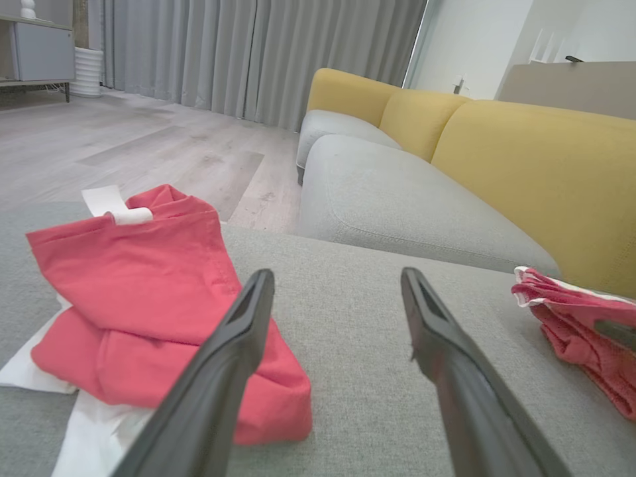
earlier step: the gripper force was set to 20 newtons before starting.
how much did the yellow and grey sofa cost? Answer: i can't tell its price from a photo.
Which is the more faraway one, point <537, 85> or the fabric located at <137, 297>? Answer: Point <537, 85>.
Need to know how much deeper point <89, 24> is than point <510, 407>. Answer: Around 2640 millimetres.
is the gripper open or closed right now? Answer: the gripper is open.
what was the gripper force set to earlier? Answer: 20 newtons
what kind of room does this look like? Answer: a living room
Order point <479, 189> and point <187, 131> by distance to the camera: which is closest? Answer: Point <479, 189>.
